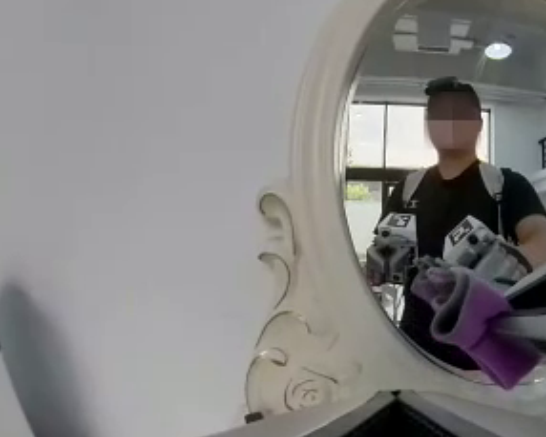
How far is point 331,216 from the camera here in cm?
29.2

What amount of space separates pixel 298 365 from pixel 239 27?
41.2 centimetres

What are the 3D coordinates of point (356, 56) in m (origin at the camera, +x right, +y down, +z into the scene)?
(0.080, -0.186, 0.302)

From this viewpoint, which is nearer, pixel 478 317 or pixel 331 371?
pixel 478 317

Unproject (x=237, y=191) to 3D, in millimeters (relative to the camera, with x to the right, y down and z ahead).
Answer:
(-39, -29, 337)

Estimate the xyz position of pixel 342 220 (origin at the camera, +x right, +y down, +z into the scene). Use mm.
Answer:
(69, 1, 291)

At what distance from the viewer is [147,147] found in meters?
0.399

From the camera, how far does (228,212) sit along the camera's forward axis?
13.46 inches

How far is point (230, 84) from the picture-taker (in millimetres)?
353

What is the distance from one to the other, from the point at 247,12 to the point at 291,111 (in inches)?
6.47

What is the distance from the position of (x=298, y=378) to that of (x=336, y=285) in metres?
0.119

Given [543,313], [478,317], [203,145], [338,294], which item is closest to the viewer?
[543,313]

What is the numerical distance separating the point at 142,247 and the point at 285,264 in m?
0.207

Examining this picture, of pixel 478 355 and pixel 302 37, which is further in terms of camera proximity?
pixel 302 37

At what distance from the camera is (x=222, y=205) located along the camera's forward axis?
34.5 centimetres

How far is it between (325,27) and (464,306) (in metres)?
0.333

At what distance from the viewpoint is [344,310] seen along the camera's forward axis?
0.925 ft

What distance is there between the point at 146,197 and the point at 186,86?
14.6 centimetres

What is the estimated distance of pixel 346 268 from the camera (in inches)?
11.15

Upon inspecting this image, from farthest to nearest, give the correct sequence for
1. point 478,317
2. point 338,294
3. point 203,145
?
1. point 203,145
2. point 338,294
3. point 478,317

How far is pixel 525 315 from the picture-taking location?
6.12 inches

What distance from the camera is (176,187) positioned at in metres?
0.375

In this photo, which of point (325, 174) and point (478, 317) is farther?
point (325, 174)
